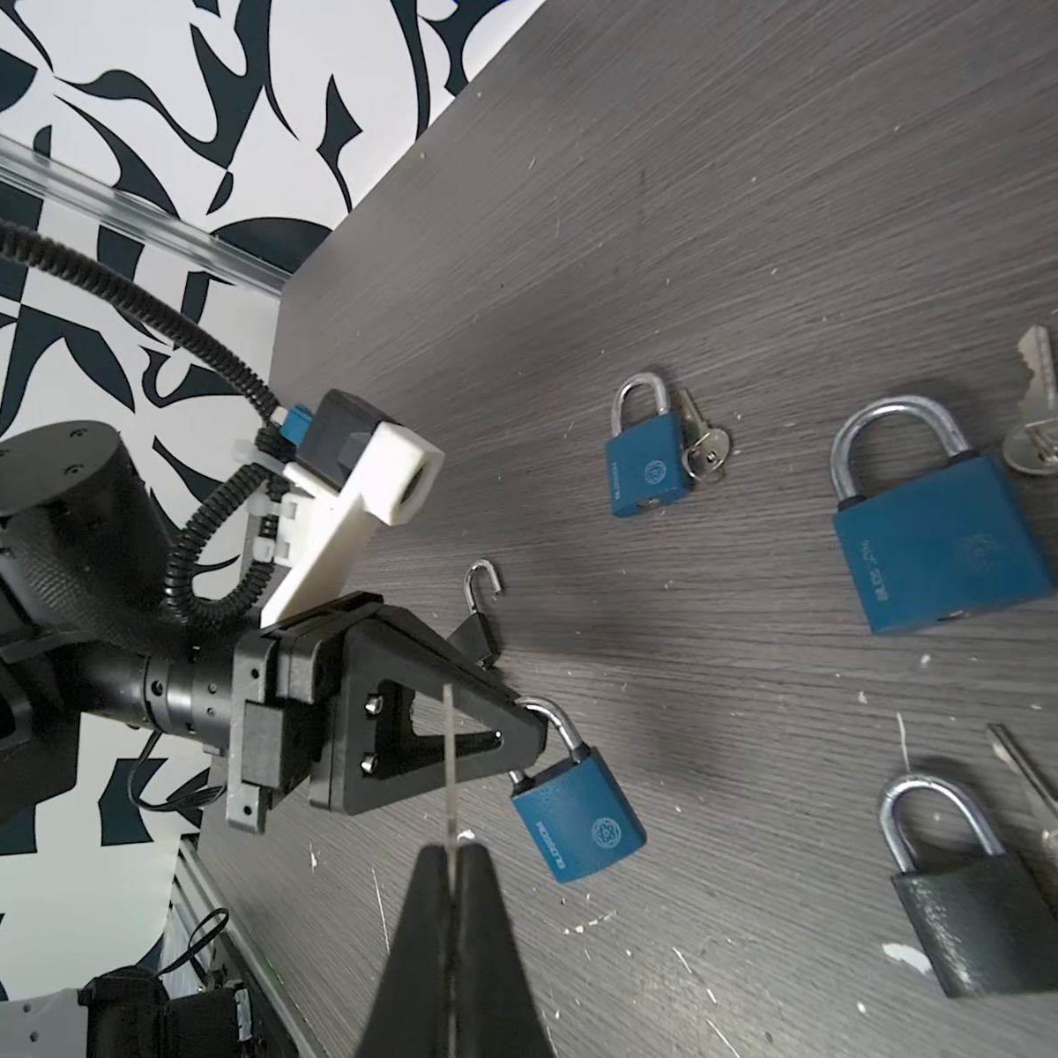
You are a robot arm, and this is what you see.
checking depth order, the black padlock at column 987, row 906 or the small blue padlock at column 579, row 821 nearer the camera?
the black padlock
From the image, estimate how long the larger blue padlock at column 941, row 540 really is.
7.0 centimeters
